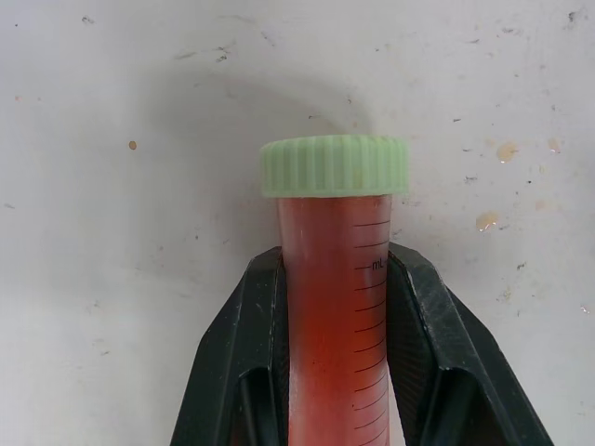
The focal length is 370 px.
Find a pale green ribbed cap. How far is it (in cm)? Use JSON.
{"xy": [337, 164], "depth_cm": 7.2}
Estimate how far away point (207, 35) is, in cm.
9.4
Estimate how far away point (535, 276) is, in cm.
10.2
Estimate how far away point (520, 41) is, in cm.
9.4
